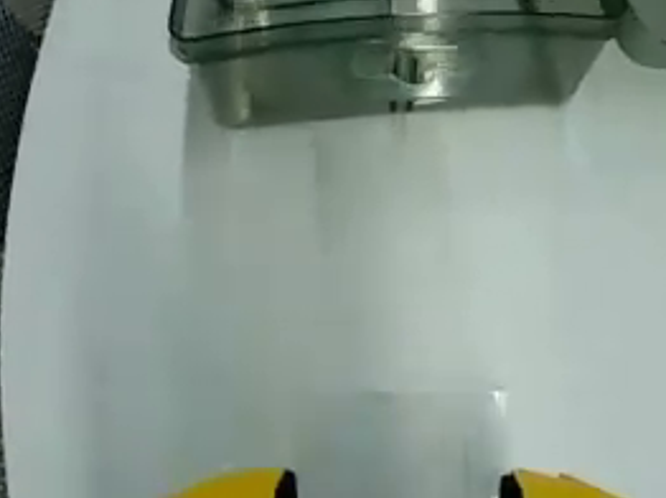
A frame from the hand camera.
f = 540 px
How far is the point at (151, 313) from where the picture was taken? Answer in cm. Return JSON.
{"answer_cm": 14.9}

Along the viewing direction, how far away is the point at (377, 270)? Answer in cm. Return JSON.
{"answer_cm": 14.7}

Which is closer to the camera if you compare the point at (481, 174) and the point at (512, 57)? Return JSON.
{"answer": "point at (512, 57)"}

Can you tell how far the point at (118, 384) is from the camera? Answer in cm. Return JSON.
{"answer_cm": 14.4}

Depth reading at the point at (72, 207)? Answer in cm. Return JSON.
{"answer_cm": 16.1}

What depth would a depth sensor at the camera report for the point at (446, 237)? Answer in cm. Return JSON.
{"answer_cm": 14.8}

